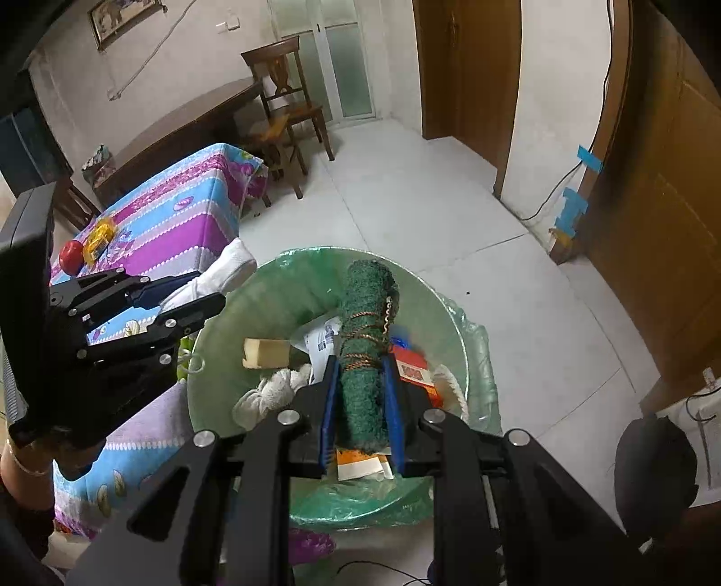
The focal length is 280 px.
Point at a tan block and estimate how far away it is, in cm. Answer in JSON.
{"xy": [266, 353], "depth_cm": 28.1}
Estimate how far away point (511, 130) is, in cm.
95.6
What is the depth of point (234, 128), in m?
1.524
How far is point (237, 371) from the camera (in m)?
0.264
